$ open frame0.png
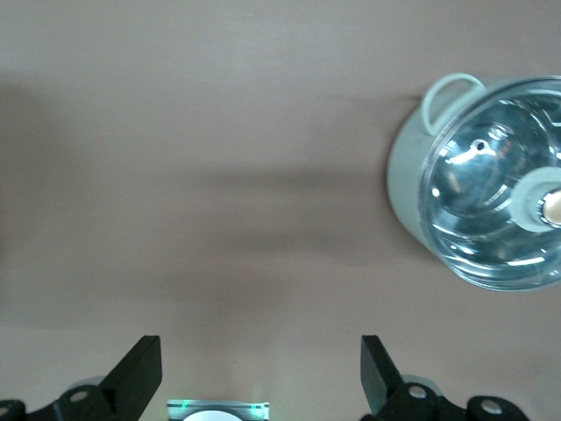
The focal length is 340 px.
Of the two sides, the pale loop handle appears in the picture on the right.
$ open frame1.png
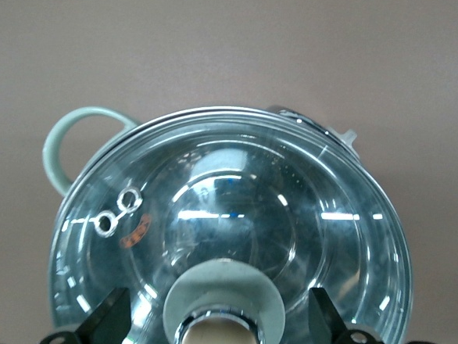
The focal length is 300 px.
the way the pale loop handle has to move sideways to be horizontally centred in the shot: right.
